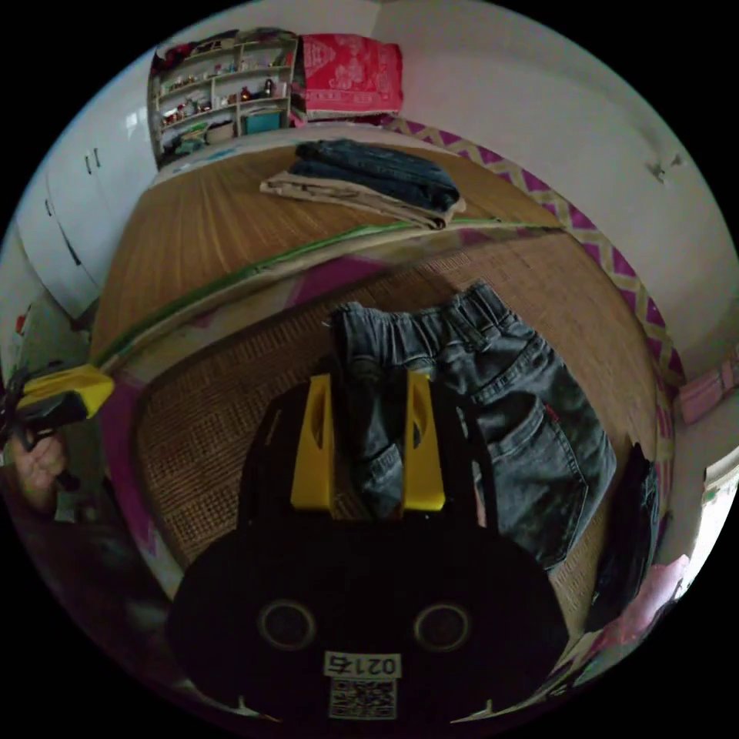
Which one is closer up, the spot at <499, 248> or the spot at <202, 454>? The spot at <202, 454>.
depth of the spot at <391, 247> 12.5 inches.
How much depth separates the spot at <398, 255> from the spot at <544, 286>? 3.4 inches.
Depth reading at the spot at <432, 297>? 11.4 inches.
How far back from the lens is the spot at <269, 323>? 9.1 inches.
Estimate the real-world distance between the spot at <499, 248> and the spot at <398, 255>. 12.1 inches.
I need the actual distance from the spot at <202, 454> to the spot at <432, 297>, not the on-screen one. 13.2 inches.
